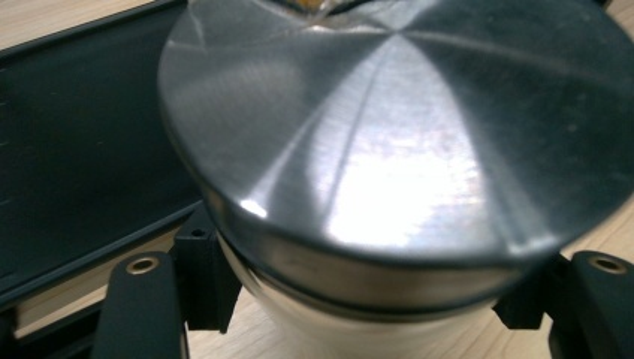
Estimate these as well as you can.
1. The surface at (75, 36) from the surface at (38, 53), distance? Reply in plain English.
roughly 3.0 cm
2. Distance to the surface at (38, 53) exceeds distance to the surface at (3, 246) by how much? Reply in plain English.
8.6 cm farther.
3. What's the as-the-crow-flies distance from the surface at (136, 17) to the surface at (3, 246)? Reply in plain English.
approx 16.7 cm
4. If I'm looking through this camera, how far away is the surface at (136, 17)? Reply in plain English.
The camera is 22.6 cm from the surface at (136, 17).
